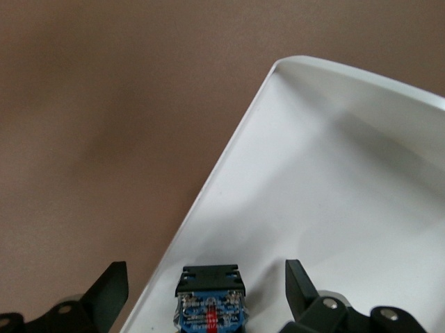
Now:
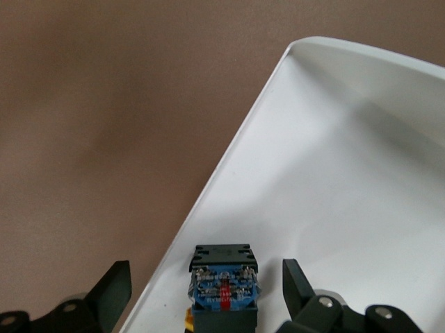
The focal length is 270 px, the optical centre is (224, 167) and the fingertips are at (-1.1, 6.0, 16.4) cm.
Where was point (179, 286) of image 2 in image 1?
[167, 308]
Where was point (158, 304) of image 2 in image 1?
[145, 328]
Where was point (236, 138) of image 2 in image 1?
[224, 153]
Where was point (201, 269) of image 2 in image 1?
[187, 295]
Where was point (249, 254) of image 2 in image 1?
[236, 277]
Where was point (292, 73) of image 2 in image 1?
[278, 90]
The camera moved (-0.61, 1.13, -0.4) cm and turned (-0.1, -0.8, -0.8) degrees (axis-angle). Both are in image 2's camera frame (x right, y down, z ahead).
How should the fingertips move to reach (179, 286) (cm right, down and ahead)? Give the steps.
In image 1: (167, 308)
Lens distortion: small, but the point shifts too little to triangulate reliably
Depth ≈ 16.7 cm
Right of the camera = (x − centre x) × depth ÷ focal length = (179 − 224) × 16.7 ÷ 270 = -2.8 cm
Down from the camera = (y − centre y) × depth ÷ focal length = (286 − 167) × 16.7 ÷ 270 = 7.4 cm
From the fingertips = (right, down, depth) − fingertips = (-2.8, 7.4, 16.7) − (-1.1, 6.0, 16.4) = (-1.7, 1.4, 0.3) cm
Between the fingers? maybe
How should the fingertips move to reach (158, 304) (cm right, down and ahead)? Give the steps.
In image 1: (145, 328)
Lens distortion: small
Corrected for the turn = (145, 328) rotated by (0.1, 0.8, 0.8) degrees = (147, 326)
Shift in y = 326 − 304 = 22 px
Pixels from centre = 326 − 167 = 159 px
Depth = (focal length × move down − pixels from centre × move ahead) ÷ shift = (270 × 1.13 − 159 × (-0.4)) ÷ 22 = (305.1 − (-63.6)) ÷ 22 = 368.7 ÷ 22 = 16.8 cm
Right of the camera ≈ -4.1 cm
Down from the camera ≈ 8.7 cm
From the fingertips = (right, down, depth) − fingertips = (-4.1, 8.7, 16.8) − (-1.1, 6.0, 16.4) = (-3.0, 2.7, 0.4) cm
Between the fingers? no
